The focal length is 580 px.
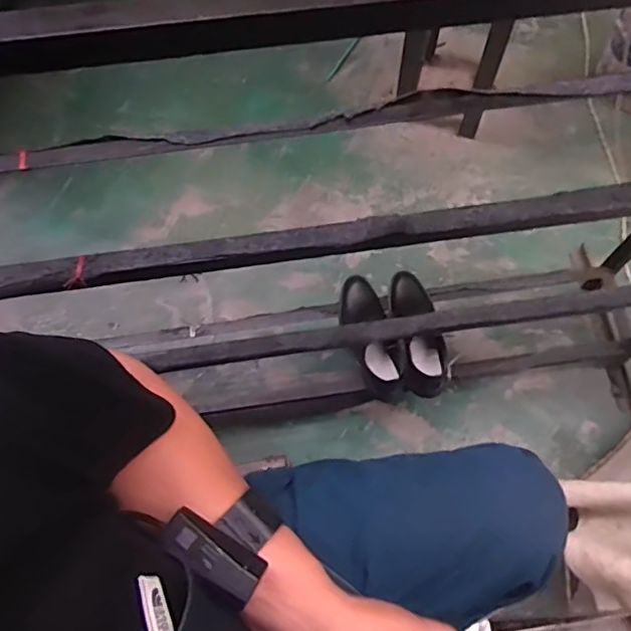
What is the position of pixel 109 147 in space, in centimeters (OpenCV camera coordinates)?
(-25.2, -20.5, 70.6)

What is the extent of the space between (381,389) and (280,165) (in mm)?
694

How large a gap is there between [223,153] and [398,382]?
2.587 feet

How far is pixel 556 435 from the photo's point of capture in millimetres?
1261

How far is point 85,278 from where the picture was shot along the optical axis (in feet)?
2.09

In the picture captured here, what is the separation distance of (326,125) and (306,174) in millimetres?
812

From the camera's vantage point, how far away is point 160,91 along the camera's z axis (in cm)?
161.8

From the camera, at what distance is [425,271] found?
1.42m

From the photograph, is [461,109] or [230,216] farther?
[230,216]

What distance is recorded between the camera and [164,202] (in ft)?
4.87

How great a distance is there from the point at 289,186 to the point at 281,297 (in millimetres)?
311

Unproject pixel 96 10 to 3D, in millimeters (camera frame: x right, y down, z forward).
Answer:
(-142, -199, 377)

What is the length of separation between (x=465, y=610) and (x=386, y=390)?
66.9 cm

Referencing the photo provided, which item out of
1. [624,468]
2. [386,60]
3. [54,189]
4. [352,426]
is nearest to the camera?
[624,468]

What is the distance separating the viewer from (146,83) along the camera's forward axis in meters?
1.59

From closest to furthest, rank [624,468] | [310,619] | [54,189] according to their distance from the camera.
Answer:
1. [310,619]
2. [624,468]
3. [54,189]

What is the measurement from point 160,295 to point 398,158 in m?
0.71

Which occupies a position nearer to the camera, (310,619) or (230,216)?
(310,619)

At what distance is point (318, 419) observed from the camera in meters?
1.25

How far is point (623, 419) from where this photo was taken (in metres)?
1.25

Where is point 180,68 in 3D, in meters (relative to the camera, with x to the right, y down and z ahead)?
(-0.371, -0.678, 1.592)

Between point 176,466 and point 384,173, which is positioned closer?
point 176,466

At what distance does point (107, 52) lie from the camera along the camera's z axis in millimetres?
413
